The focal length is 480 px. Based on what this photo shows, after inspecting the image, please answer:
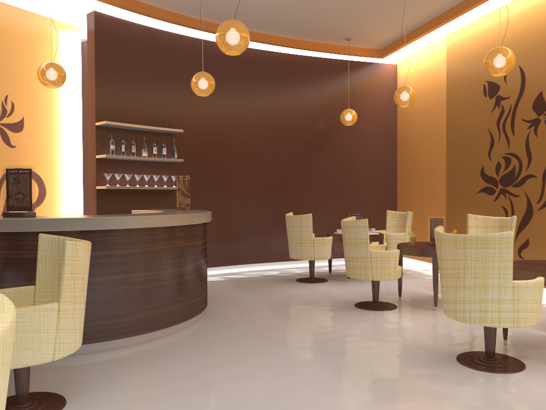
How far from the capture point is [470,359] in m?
3.68

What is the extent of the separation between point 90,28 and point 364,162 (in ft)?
17.0

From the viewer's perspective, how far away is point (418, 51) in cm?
867

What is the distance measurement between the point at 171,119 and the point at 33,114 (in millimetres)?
1902

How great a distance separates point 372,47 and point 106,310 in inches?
276

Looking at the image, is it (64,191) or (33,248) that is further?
(64,191)

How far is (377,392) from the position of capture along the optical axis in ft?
10.2

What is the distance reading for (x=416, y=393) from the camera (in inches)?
121

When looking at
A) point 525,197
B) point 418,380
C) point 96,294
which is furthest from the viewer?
point 525,197

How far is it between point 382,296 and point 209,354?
2.87 metres

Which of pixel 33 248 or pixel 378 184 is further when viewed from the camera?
pixel 378 184

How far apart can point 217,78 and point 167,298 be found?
467cm

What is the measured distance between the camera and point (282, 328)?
15.1 feet

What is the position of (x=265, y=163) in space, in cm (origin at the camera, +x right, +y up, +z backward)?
(-12, 72, -844)

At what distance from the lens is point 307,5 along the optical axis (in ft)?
22.9

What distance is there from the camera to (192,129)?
7.72 metres

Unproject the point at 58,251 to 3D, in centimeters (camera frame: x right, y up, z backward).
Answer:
(-142, -31, -320)

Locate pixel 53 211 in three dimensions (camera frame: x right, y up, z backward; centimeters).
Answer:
(-313, -9, -692)

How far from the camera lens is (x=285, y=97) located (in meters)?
8.59

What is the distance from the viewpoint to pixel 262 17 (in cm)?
740

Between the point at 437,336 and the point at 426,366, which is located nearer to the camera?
the point at 426,366

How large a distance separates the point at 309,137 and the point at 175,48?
2784 millimetres

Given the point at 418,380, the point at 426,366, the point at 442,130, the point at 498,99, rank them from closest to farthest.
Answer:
the point at 418,380 < the point at 426,366 < the point at 498,99 < the point at 442,130
